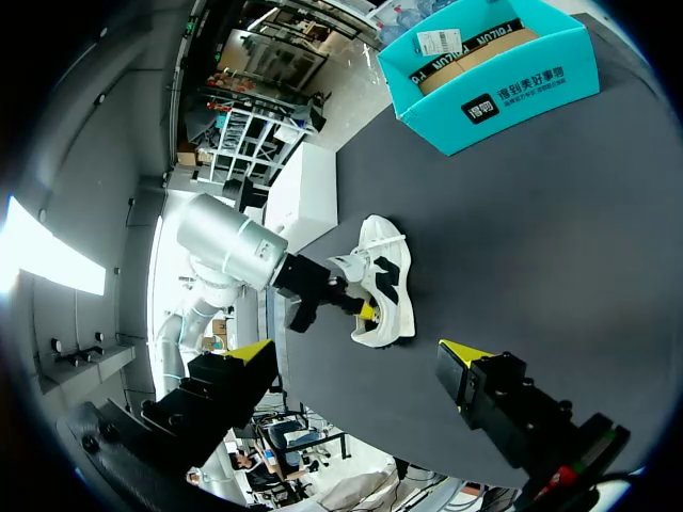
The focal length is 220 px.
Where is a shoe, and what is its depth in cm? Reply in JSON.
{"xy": [378, 264], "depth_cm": 44.0}
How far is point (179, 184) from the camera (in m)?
3.678
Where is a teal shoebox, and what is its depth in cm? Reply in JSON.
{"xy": [467, 117], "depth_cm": 28.9}
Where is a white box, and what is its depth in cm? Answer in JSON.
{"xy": [302, 196], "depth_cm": 63.4}
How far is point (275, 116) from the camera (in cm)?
274.1
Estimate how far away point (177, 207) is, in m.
3.624
